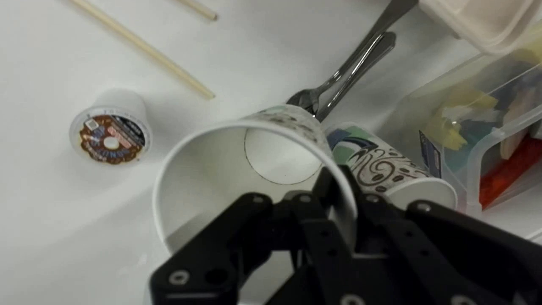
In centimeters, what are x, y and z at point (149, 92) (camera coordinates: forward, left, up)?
(24.3, 9.7, 4.8)

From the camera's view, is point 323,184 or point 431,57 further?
point 431,57

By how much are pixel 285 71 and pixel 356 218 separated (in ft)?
0.55

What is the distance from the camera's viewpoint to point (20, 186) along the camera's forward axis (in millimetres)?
258

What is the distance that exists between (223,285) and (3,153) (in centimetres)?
25.0

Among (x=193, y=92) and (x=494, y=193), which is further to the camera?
(x=494, y=193)

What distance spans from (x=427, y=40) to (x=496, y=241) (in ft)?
0.78

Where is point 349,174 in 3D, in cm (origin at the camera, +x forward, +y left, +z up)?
(15.3, -3.8, -1.0)

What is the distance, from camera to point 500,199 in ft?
1.21

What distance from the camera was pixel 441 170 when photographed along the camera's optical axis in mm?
300

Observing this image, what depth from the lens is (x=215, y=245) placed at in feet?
0.32

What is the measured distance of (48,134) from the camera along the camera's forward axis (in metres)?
0.24

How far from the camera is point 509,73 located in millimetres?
281

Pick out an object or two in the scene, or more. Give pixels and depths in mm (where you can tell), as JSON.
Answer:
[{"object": "clear bin", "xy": [478, 169]}, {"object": "cup", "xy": [203, 182], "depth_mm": 190}]

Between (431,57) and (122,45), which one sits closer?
(122,45)

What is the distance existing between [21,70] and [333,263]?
245 mm

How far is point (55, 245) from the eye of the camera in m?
0.30

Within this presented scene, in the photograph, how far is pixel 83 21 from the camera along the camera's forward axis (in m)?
0.21
